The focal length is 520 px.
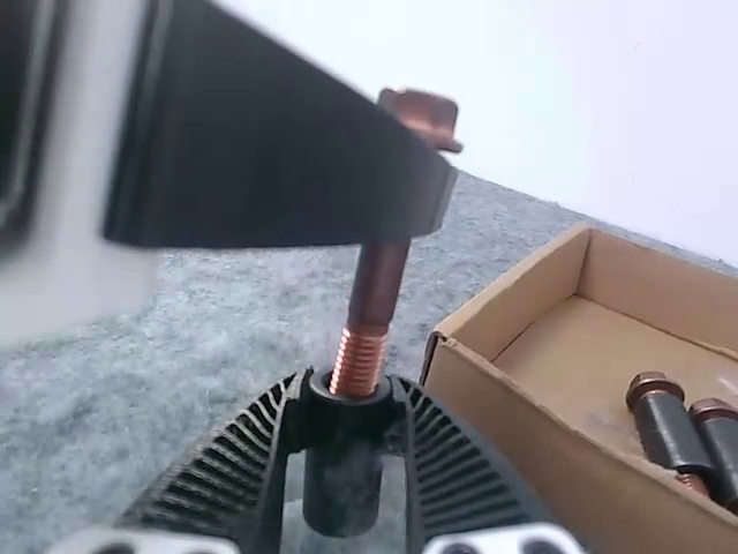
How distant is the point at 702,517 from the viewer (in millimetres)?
126

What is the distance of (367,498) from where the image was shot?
0.121m

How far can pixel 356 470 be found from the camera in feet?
0.383

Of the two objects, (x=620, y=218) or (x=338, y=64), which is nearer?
(x=620, y=218)

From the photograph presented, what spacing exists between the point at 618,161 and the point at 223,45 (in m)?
0.375

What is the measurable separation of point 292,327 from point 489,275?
12.2 cm

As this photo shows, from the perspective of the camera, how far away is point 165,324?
222mm

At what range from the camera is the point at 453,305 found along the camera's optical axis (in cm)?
26.3

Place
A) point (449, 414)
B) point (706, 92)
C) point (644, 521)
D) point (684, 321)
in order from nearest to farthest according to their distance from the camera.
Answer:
point (449, 414) < point (644, 521) < point (684, 321) < point (706, 92)

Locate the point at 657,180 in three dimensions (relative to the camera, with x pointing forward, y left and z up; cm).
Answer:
(35.8, -19.0, 6.6)

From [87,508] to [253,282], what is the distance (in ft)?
0.425

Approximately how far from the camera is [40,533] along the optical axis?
14.0cm

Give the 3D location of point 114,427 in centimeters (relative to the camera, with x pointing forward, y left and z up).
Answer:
(17.3, 8.8, -5.0)

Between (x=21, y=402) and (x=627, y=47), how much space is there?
38.3 cm

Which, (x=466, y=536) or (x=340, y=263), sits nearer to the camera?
(x=466, y=536)

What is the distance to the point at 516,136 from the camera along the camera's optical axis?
1.346 feet

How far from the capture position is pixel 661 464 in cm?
17.1
